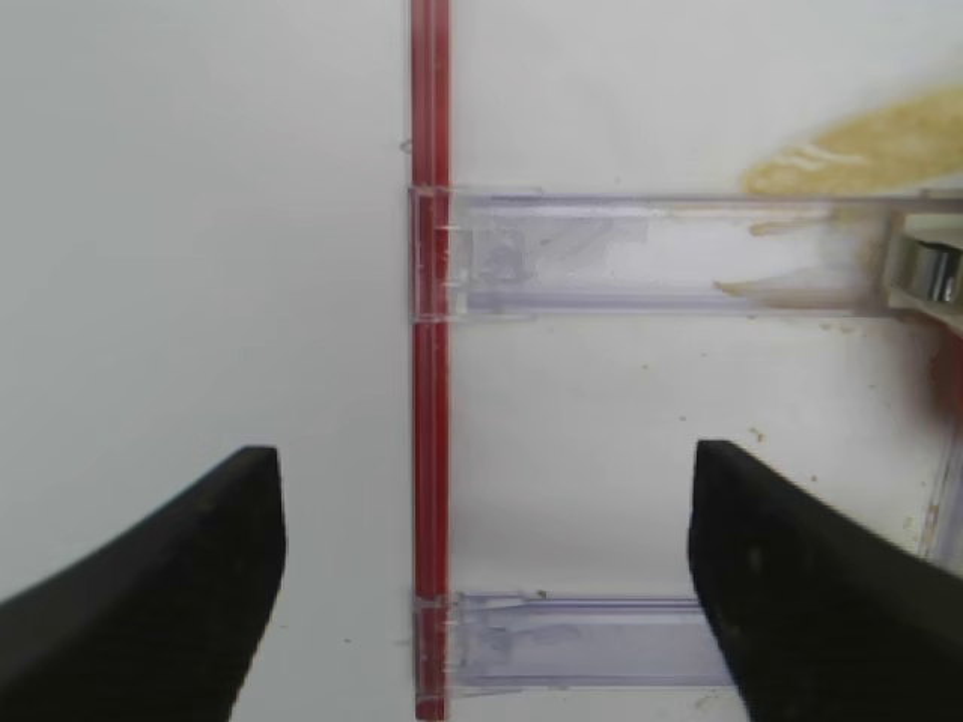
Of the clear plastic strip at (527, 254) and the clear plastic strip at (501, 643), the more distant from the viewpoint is the clear plastic strip at (501, 643).
